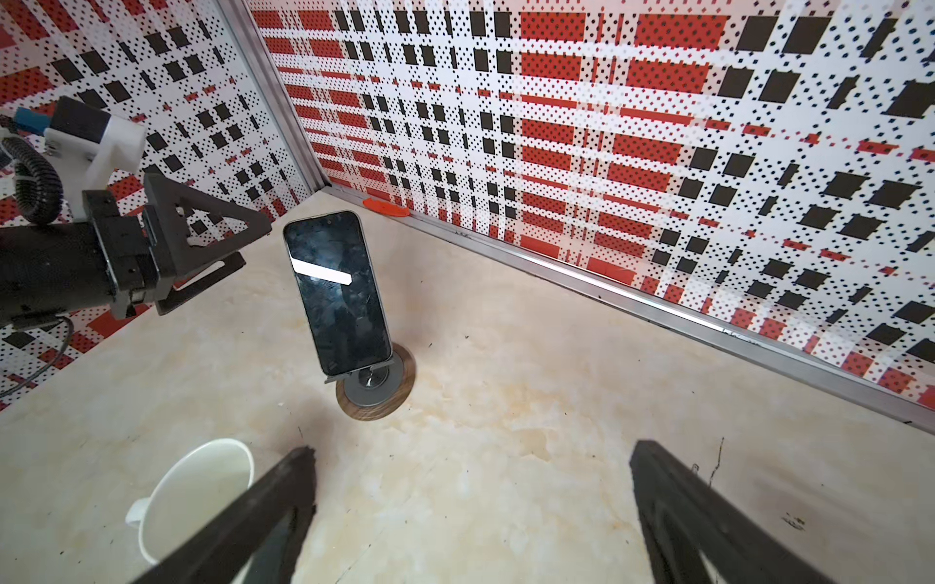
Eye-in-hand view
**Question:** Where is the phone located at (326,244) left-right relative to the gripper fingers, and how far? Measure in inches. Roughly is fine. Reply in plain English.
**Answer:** The off-center distance of the phone located at (326,244) from the gripper centerline is 6 in left.

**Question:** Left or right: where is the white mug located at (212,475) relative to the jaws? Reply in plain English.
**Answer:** Measured against the claw, the white mug located at (212,475) lies left.

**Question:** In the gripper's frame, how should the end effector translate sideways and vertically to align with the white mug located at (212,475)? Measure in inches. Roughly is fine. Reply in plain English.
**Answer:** The alignment correction needed for the white mug located at (212,475) in gripper coordinates is 9 in left and 7 in down.

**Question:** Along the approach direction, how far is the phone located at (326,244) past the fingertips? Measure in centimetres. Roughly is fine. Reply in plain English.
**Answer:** The along-axis distance from the fingertips to the phone located at (326,244) works out to 24 cm.

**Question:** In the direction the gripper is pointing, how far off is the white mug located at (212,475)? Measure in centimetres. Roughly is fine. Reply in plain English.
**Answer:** In the pointing direction, the distance still to close between the jaws and the white mug located at (212,475) is 12 cm.

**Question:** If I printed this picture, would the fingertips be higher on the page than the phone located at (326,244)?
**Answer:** No.

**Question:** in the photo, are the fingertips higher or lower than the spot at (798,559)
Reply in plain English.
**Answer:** In the photo, the fingertips appear higher than the spot at (798,559).

